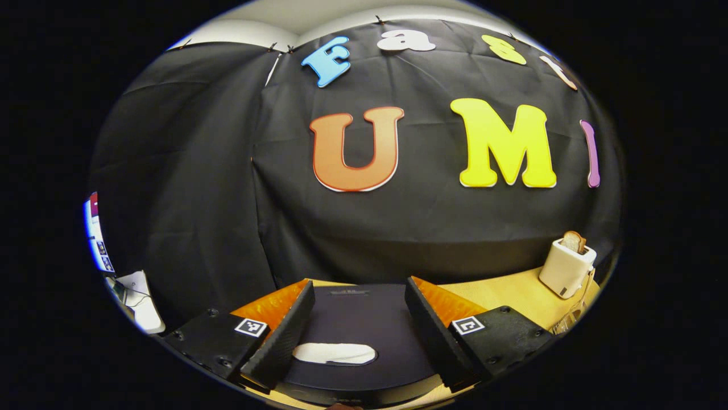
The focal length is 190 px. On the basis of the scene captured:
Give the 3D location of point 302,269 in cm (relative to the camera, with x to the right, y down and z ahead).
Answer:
(-23.0, 26.9, 61.9)

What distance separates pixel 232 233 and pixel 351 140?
549 mm

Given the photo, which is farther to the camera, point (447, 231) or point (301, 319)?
point (447, 231)

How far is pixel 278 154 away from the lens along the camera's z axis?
55.2 cm

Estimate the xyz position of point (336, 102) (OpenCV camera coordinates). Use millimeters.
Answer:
(-89, -396, 506)

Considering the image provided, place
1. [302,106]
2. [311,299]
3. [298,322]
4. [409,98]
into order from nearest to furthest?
[298,322] < [311,299] < [409,98] < [302,106]

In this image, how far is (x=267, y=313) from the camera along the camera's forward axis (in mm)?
81

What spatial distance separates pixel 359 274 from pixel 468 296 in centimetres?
35.9

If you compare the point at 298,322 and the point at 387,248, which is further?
the point at 387,248

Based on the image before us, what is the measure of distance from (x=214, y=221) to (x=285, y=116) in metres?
0.507

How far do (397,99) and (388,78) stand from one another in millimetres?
117

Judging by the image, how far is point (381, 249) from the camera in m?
0.504

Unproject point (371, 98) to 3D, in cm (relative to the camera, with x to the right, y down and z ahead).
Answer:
(2.5, -38.2, 46.8)

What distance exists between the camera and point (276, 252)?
2.046ft

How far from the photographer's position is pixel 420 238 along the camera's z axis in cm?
46.2

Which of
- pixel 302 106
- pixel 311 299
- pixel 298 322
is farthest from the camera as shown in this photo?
pixel 302 106

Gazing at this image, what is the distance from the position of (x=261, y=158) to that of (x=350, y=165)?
34.9 centimetres

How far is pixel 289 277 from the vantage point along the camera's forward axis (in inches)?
24.74

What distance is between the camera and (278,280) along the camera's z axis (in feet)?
2.066

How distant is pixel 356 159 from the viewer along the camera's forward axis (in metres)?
0.487

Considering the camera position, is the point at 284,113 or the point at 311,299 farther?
the point at 284,113

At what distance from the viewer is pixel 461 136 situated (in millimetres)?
389

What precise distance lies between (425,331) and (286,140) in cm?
66.0
